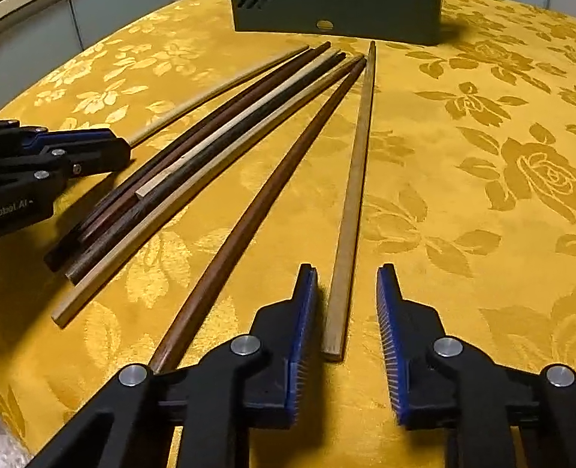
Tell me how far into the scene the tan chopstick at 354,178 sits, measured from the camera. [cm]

I'd estimate 17.1 cm.

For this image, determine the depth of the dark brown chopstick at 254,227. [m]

About 0.156 m from the camera.

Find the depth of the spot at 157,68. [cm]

Roughly 29.6 cm from the viewpoint.

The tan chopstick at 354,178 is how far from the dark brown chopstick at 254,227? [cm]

roughly 5.3 cm

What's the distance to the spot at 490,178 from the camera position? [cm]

Depth: 16.1 cm.

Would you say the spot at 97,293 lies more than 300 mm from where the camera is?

no

